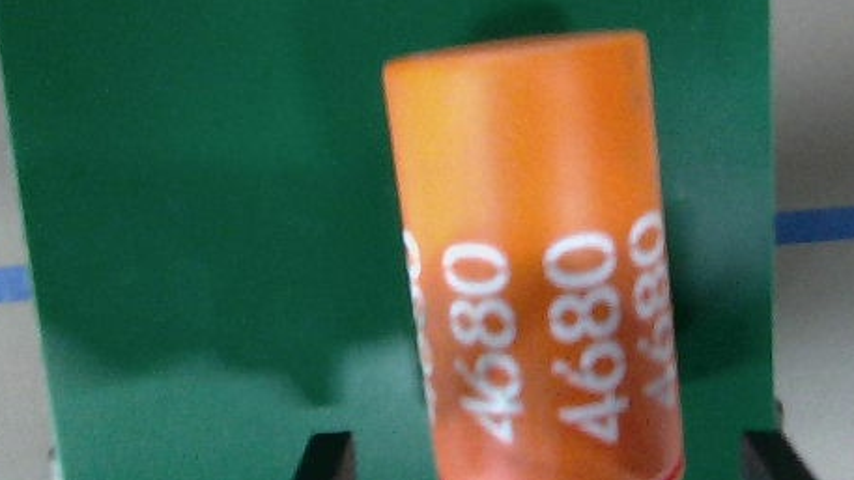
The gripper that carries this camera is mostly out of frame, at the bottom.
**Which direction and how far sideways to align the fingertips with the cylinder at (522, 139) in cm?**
0.7 centimeters left

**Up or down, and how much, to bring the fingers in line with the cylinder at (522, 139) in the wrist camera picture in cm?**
6.2 centimeters up

